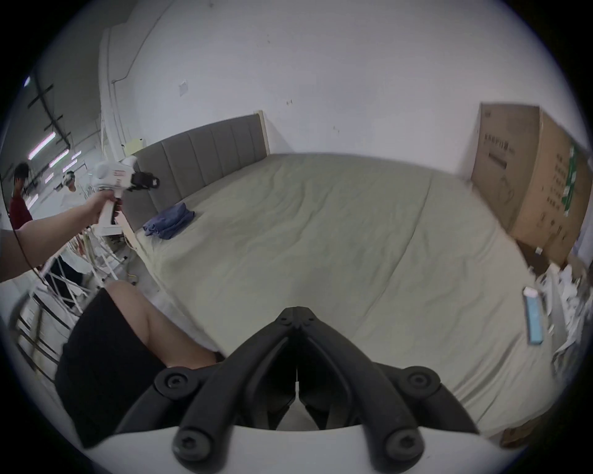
pixel (x=285, y=250) z distance from camera: 411 mm.
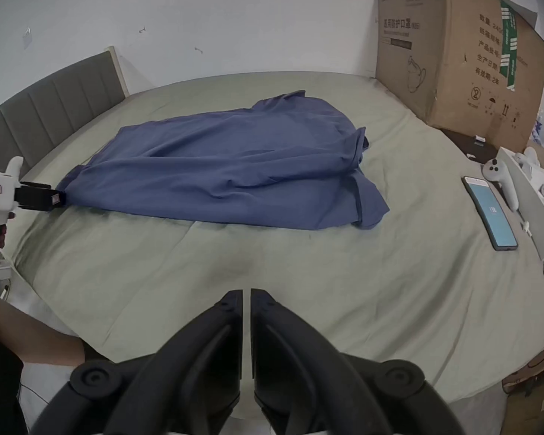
pixel (x=368, y=245) z distance from camera: 232 mm.
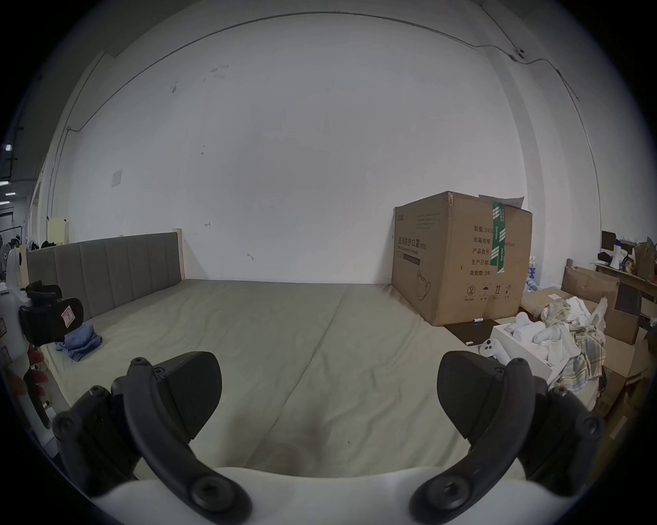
pixel (x=271, y=120) z distance from camera: 1071 mm.
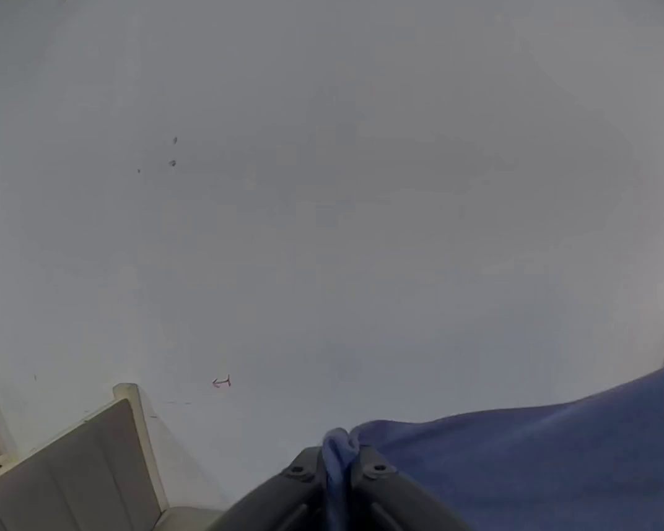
pixel (x=490, y=343) z distance from camera: 743 mm.
